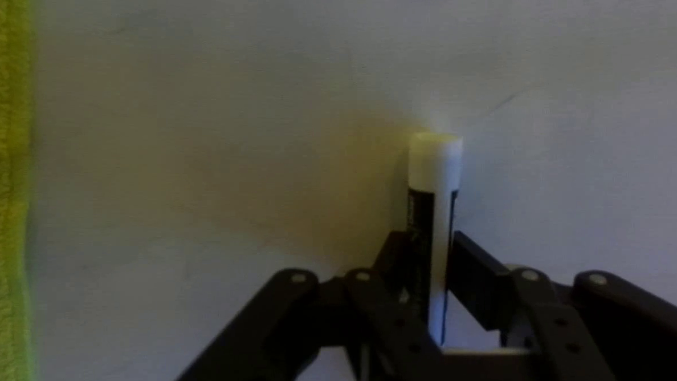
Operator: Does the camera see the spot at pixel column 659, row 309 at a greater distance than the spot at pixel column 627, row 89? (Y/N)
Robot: N
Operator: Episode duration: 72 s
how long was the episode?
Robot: The episode lasted 72 s.
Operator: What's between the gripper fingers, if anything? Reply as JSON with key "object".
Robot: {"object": "black and white marker"}
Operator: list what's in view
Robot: gripper, marker, yellow cloth, pale surface
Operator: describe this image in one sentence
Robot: A dark two-fingered gripper closes around a black and white marker over a pale surface, with the edge of a yellow cloth at the left.
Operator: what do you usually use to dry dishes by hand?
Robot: a dish towel
